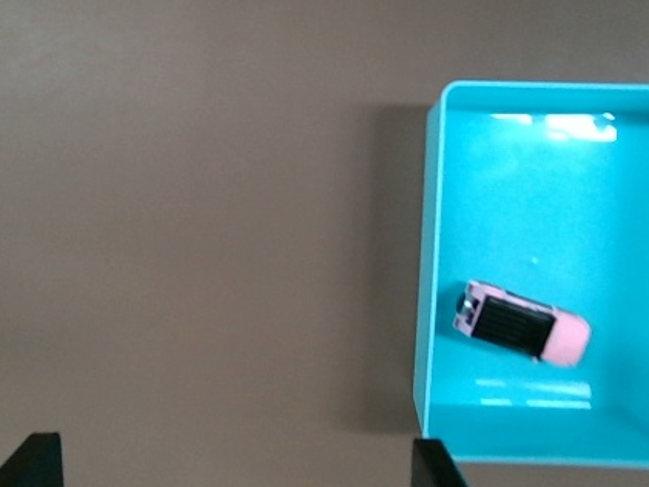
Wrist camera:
**How much is the distance from point (100, 386) to the bin located at (426, 279) in cm?**
34.8 centimetres

**Estimate depth: the bin located at (426, 279). Measure in cm.**
55.7 centimetres

**How far does the camera sit from point (304, 409) in cm?**
61.6 centimetres

**What is the depth value of point (393, 279) in cm?**
60.2 centimetres

**Tell me the distance from the viewpoint to point (100, 386). Measure in cm.**
60.5 centimetres

